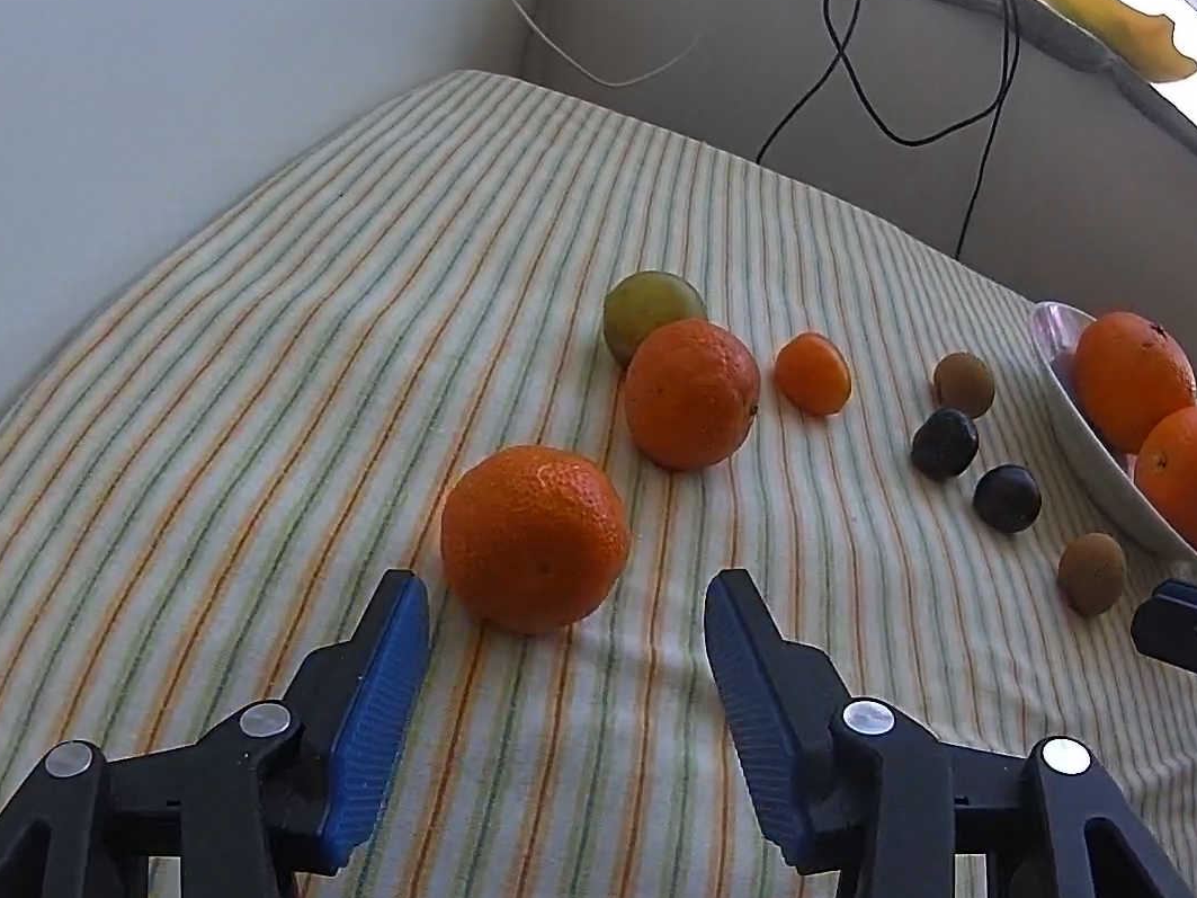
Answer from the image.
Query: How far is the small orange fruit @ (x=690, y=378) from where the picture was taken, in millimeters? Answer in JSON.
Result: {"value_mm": 165}
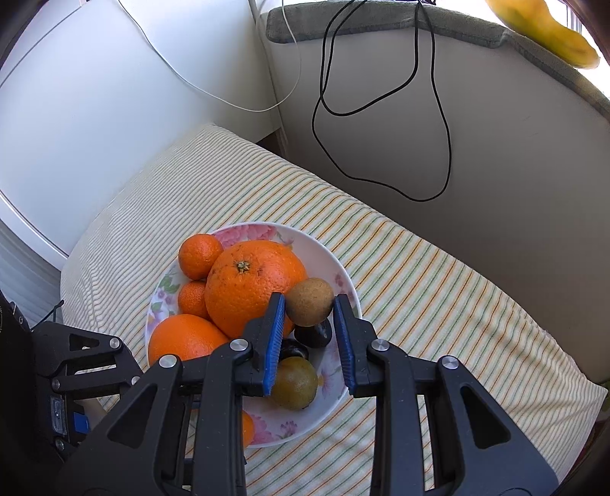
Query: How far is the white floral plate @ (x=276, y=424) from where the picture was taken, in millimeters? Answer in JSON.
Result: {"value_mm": 114}
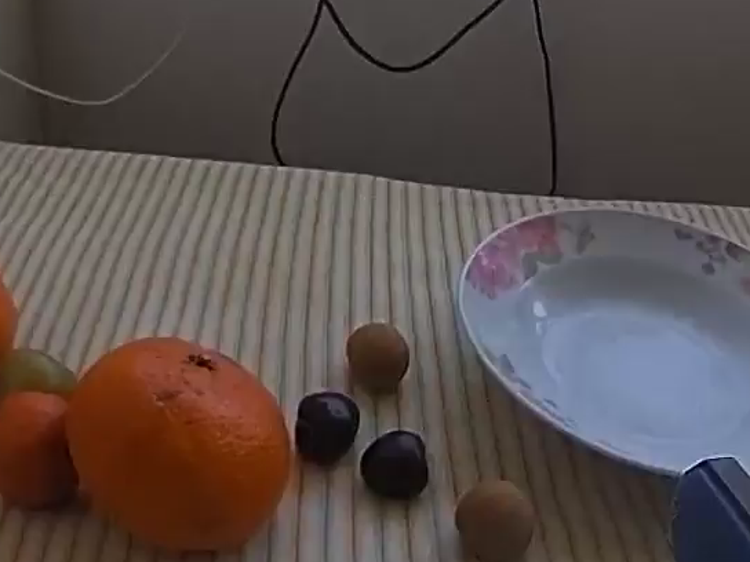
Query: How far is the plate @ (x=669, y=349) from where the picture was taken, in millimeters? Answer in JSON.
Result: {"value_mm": 349}
